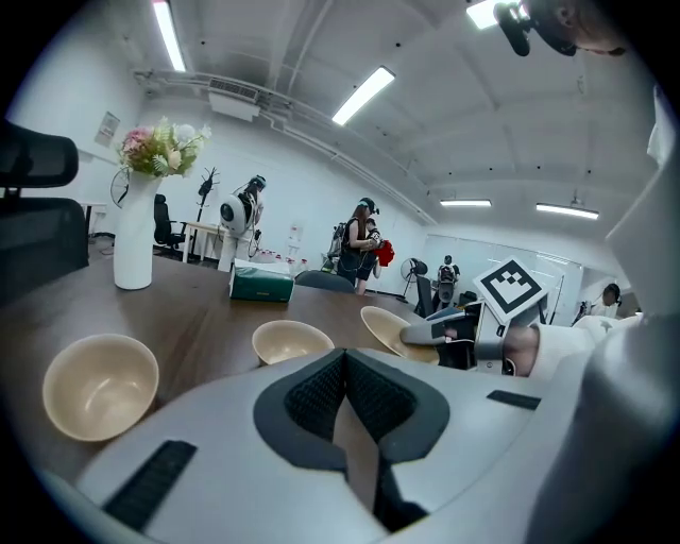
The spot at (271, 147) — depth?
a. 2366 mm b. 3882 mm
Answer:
a. 2366 mm
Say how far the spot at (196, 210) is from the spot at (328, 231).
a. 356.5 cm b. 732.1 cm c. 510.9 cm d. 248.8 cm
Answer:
d. 248.8 cm
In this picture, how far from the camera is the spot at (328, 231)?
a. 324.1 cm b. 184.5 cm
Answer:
a. 324.1 cm
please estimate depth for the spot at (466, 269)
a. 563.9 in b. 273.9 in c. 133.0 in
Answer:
c. 133.0 in
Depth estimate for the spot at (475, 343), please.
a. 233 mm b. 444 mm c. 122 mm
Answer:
c. 122 mm
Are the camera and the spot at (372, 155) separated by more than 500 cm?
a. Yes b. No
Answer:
b. No
